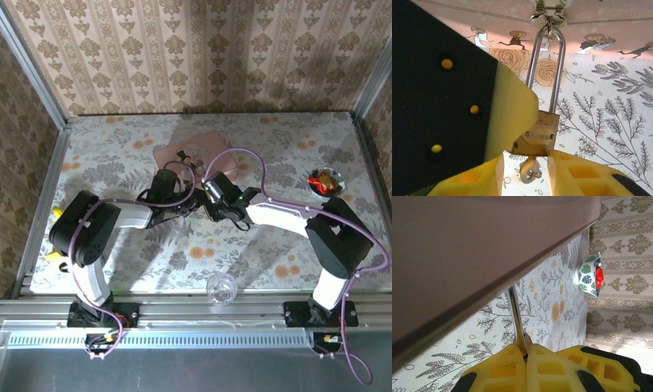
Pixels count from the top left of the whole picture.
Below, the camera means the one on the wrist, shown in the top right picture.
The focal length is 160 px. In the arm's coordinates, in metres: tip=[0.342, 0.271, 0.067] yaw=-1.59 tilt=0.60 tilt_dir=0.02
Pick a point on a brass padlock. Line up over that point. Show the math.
Brass padlock: at (537, 133)
Spot straight below the gripper: (525, 158)
Offset right in the image ≈ 0.007 m
Offset up in the image ≈ 0.014 m
Image right, in the arm's axes = (cos(yaw), sin(yaw)) = (cos(-1.59), sin(-1.59)) = (-0.019, -1.000)
Image up, in the arm's axes = (-sin(yaw), cos(yaw)) = (1.000, -0.019)
Move = offset right · image right + offset up · image up = 0.007 · (-0.019, -1.000) + 0.014 · (1.000, -0.019) = (0.014, -0.007) m
New position = tip + move = (0.342, 0.271) + (0.014, -0.007) = (0.356, 0.264) m
Distance to move = √(0.014² + (-0.007)²) = 0.016 m
Lined up to begin with (within 0.02 m)? 0.016 < 0.02, so yes
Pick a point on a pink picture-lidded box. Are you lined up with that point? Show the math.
Pink picture-lidded box: at (604, 41)
Spot straight below the gripper: (525, 158)
Offset right in the image ≈ 0.063 m
Offset up in the image ≈ 0.083 m
Image right, in the arm's axes = (cos(yaw), sin(yaw)) = (cos(-1.59), sin(-1.59)) = (-0.019, -1.000)
Image up, in the arm's axes = (-sin(yaw), cos(yaw)) = (1.000, -0.019)
Move = offset right · image right + offset up · image up = 0.063 · (-0.019, -1.000) + 0.083 · (1.000, -0.019) = (0.082, -0.065) m
New position = tip + move = (0.342, 0.271) + (0.082, -0.065) = (0.424, 0.206) m
Distance to move = √(0.082² + (-0.065)²) = 0.105 m
Lined up (within 0.02 m)? 0.105 ≥ 0.02, so no
